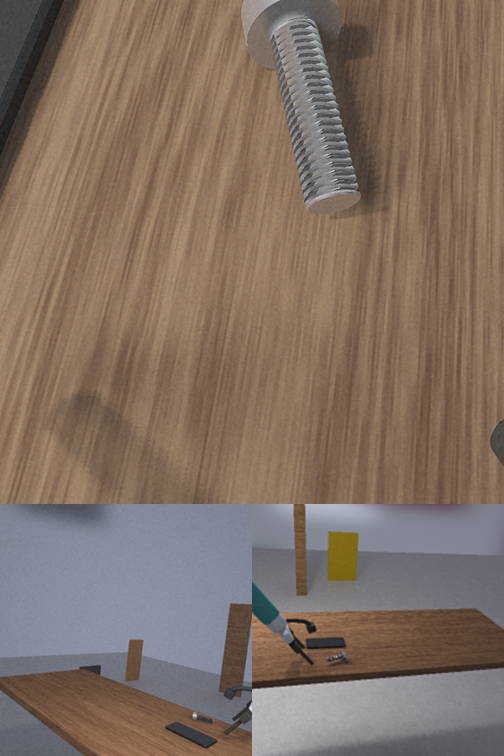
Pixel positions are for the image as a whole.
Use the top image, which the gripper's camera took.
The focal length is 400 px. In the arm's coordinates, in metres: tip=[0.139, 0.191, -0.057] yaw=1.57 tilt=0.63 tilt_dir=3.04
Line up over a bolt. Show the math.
Bolt: pixel (306, 93)
Where the gripper would land if lowered straight down: (231, 418)
Gap right in the picture ≈ 0.021 m
Gap up in the picture ≈ 0.089 m
Picture right, in the arm's axes = (cos(yaw), sin(yaw)) = (cos(1.57), sin(1.57)) = (0.001, 1.000)
Picture up, in the arm's axes = (-sin(yaw), cos(yaw)) = (-1.000, 0.001)
Move = gap right · picture right + gap up · picture up = 0.021 · (0.001, 1.000) + 0.089 · (-1.000, 0.001) = (-0.089, 0.021) m
New position = tip + move = (0.139, 0.191) + (-0.089, 0.021) = (0.050, 0.212) m
Distance to move = √((-0.089)² + 0.021²) = 0.091 m
Lined up before moving (within 0.02 m)? 0.091 ≥ 0.02, so no
